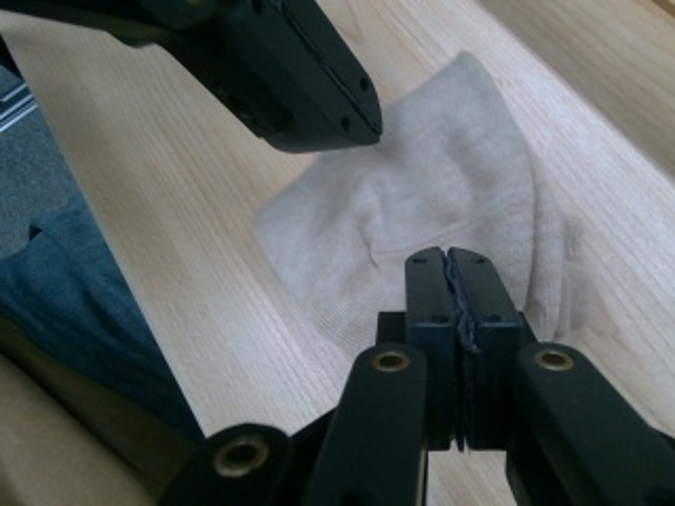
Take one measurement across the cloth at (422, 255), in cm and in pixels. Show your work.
Physical span ≈ 9.2 cm
Edge pixels: (317, 330), (545, 170)
Span in pixels = sqrt((545 - 317)^2 + (330 - 170)^2) = 279 px
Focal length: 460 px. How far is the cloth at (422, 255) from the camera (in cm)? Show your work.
Depth = focal length * physical span / span in pixels = 460 * 9.2 / 279 = 15.2 cm
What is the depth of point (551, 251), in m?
0.140
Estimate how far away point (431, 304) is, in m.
0.070
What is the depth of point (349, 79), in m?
0.096
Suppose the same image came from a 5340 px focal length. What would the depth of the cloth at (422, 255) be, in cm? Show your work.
Depth = focal length * physical span / span in pixels = 5340 * 9.2 / 279 = 176.1 cm
